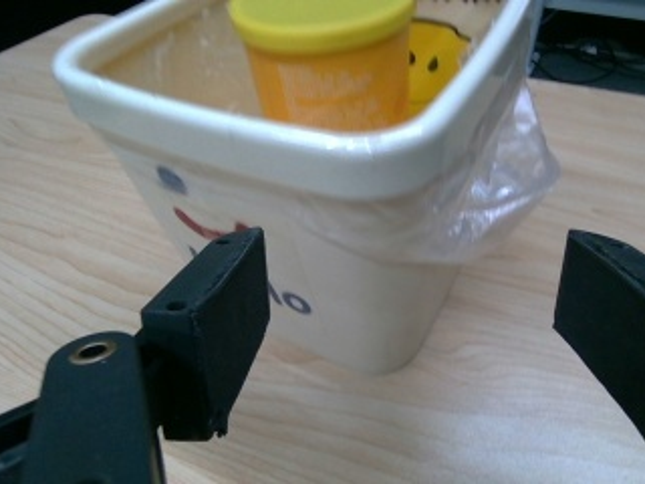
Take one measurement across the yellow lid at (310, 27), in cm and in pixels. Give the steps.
True span: about 5.7 cm
Endpoints: (236, 27), (402, 27)
Span in the image = 402 - 236 = 166 px
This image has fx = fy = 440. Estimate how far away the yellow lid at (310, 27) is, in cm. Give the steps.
Depth = focal length * true span / span in the image = 440 * 5.7 / 166 = 15.1 cm
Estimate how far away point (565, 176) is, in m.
0.327
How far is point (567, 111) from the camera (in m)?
0.385
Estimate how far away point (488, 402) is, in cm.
21.5
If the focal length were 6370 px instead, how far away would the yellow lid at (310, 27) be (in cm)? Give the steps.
Depth = focal length * true span / span in the image = 6370 * 5.7 / 166 = 218.7 cm
